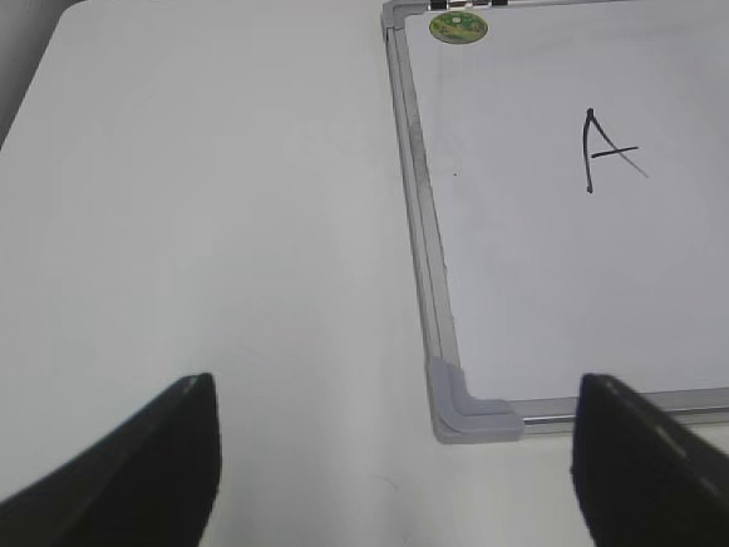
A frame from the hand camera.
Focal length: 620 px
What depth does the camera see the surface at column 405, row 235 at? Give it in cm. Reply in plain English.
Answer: Around 43.6 centimetres.
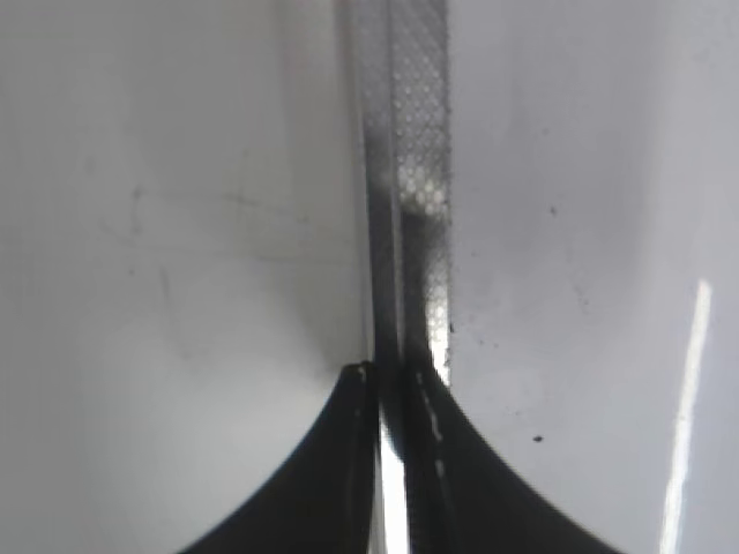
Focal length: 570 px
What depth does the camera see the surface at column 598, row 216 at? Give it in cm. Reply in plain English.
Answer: Around 11.1 centimetres.
